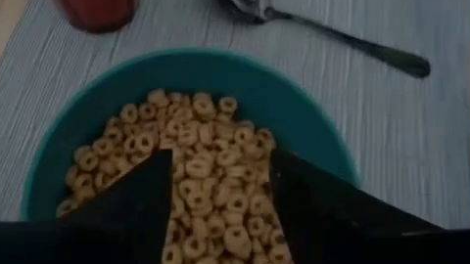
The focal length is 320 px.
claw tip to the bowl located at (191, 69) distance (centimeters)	8
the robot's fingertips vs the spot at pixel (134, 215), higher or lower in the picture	higher
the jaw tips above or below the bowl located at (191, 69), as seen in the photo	below
